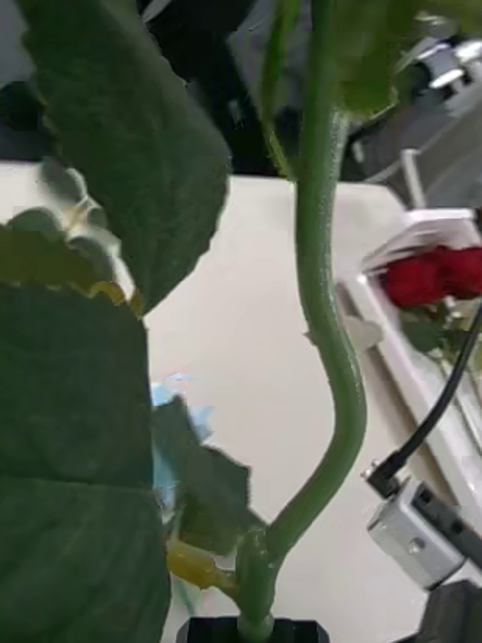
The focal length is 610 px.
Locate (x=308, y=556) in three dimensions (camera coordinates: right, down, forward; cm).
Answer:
(5.4, 18.9, 48.5)

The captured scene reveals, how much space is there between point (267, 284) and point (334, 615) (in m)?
0.31

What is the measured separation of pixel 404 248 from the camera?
77.3 centimetres

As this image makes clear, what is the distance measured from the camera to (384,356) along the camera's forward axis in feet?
2.28

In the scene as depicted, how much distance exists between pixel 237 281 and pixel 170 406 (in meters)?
0.27

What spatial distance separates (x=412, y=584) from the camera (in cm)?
56.9

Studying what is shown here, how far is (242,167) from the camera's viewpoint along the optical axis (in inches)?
87.00

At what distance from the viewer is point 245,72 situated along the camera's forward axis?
7.353ft

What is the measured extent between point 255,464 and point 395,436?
23.9 centimetres

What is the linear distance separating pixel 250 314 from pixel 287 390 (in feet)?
0.26

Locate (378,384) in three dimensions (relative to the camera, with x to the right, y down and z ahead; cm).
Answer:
(15.7, 7.2, 69.5)

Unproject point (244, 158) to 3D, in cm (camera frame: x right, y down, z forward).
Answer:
(1.2, -58.5, 220.6)

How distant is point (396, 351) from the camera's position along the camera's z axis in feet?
2.24

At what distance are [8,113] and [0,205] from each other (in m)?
1.28

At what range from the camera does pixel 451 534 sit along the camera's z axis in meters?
0.28

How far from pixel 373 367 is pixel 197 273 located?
10.41 inches

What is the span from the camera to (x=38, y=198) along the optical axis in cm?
45.0

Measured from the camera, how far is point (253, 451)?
19.54 inches
